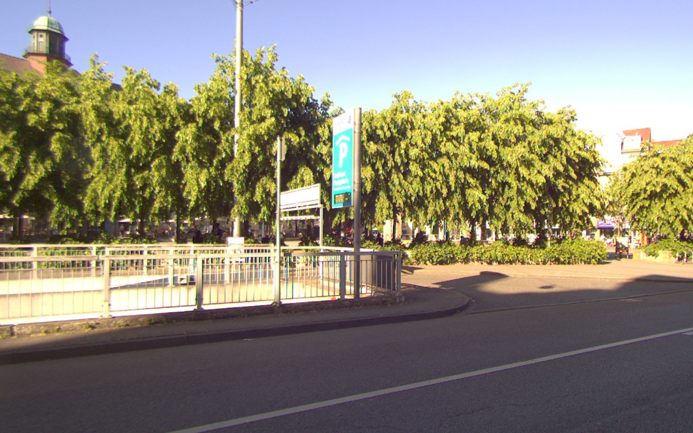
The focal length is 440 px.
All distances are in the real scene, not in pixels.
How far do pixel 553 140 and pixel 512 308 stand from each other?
1279 centimetres

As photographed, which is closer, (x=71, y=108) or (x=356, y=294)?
(x=356, y=294)

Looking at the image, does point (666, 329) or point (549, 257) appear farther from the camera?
point (549, 257)

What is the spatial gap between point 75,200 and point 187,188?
3.93m

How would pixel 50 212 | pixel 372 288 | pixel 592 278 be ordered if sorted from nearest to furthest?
1. pixel 372 288
2. pixel 592 278
3. pixel 50 212

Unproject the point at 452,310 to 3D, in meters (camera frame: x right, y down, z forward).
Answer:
(2.24, 1.89, 9.03)

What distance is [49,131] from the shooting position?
55.0 ft

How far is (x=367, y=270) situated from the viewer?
10.0 m

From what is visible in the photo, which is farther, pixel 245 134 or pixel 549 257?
pixel 549 257

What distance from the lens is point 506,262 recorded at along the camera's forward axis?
62.9ft

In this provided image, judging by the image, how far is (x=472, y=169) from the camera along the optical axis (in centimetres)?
1905

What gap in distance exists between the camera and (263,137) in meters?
16.6

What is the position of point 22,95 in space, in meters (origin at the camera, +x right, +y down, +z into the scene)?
(-11.04, -3.97, 16.02)

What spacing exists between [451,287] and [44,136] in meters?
15.2

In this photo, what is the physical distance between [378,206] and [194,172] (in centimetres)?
715

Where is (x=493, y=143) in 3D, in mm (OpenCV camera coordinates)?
(6468, -3102, 18992)

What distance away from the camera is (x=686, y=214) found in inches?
864

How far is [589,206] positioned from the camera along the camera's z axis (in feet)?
68.9

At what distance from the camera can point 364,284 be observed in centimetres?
1048

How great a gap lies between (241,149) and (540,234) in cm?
1490

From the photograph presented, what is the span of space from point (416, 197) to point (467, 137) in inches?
129

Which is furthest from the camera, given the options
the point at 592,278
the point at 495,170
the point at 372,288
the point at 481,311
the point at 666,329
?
the point at 495,170

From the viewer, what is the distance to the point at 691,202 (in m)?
22.1
